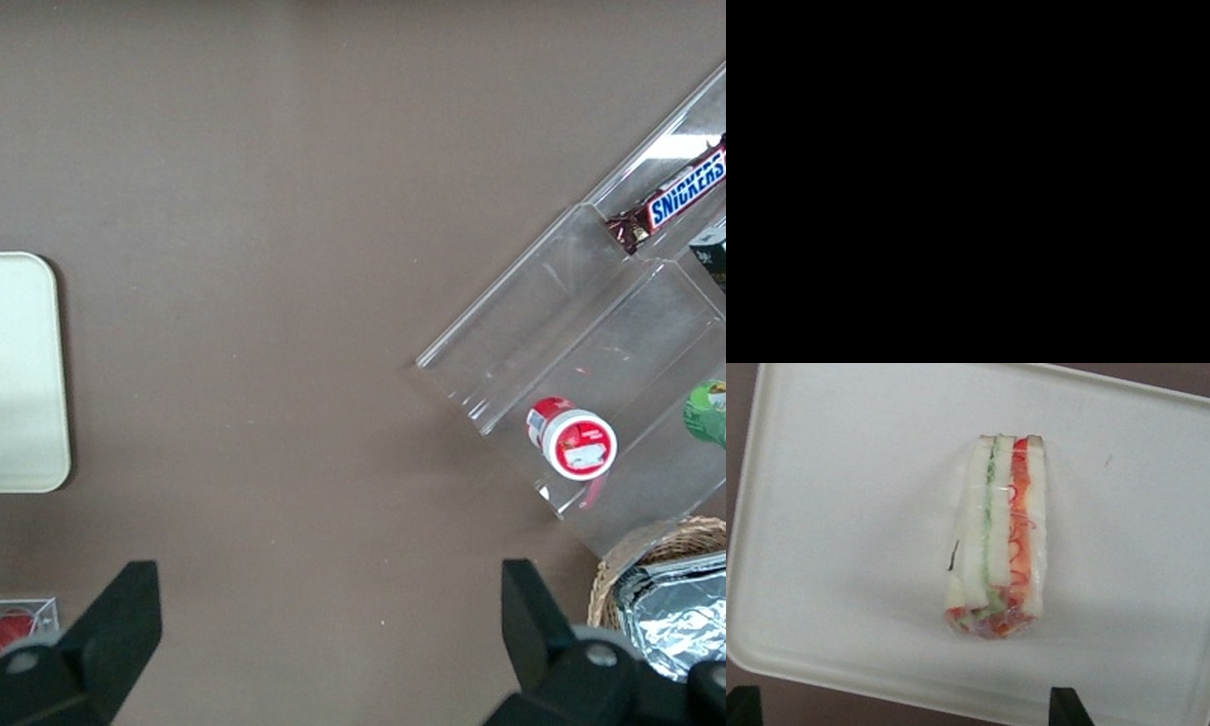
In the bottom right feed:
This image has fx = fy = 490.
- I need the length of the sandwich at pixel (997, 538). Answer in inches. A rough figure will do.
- 6 inches.
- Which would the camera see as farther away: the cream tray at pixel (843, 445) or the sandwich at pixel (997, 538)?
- The cream tray.
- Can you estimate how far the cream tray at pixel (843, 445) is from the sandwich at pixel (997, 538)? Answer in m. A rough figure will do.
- 0.14 metres.
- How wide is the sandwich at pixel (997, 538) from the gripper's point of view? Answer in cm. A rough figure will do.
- 6 centimetres.
